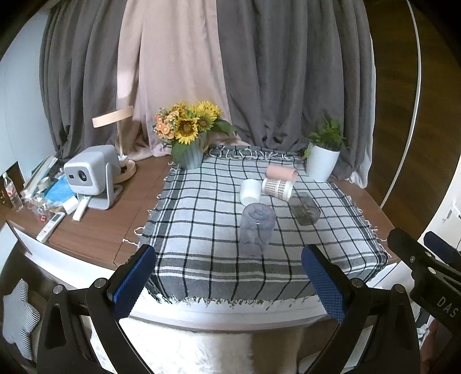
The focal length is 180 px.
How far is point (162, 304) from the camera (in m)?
0.446
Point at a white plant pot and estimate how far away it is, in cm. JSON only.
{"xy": [321, 164], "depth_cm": 63.4}
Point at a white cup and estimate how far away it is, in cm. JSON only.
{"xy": [251, 191], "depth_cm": 50.7}
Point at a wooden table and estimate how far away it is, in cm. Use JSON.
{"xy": [101, 230], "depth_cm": 41.6}
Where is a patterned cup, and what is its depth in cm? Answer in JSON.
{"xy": [277, 188], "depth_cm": 54.3}
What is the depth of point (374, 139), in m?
0.576
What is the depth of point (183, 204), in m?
0.527
